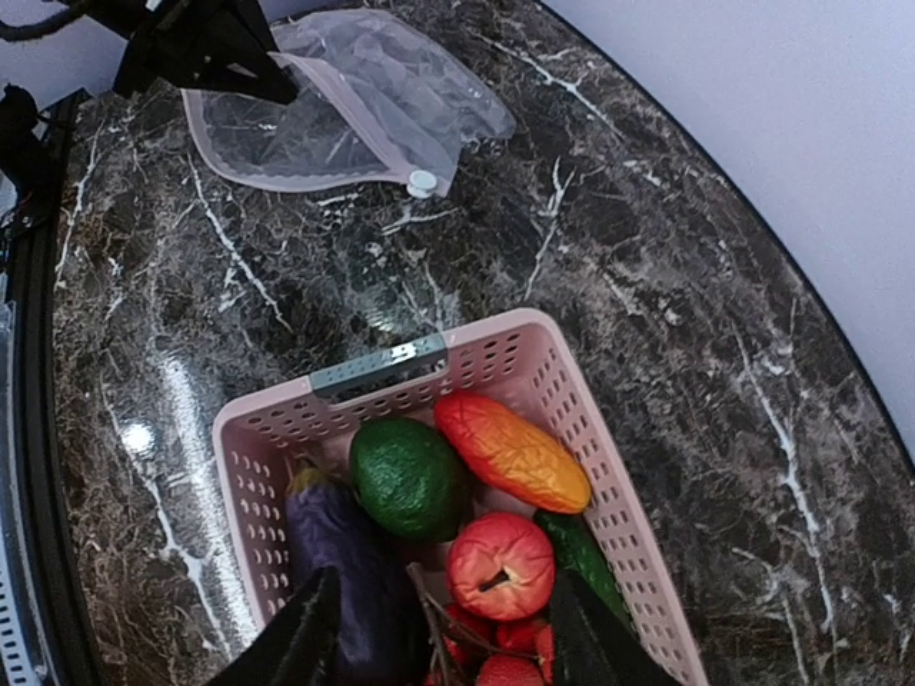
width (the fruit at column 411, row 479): 6.7 cm.
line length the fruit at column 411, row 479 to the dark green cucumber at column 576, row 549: 11.1 cm.
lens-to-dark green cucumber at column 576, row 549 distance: 27.3 cm.
